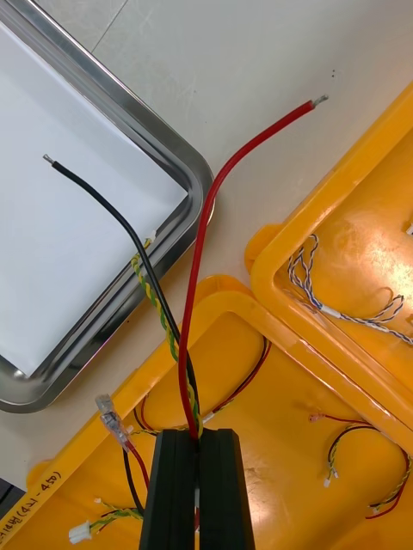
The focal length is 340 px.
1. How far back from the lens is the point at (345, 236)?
approximately 10.9 in
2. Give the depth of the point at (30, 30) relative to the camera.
approximately 8.7 in
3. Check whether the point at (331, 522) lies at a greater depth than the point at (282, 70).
yes
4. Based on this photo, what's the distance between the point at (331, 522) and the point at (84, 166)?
approximately 17.1 in
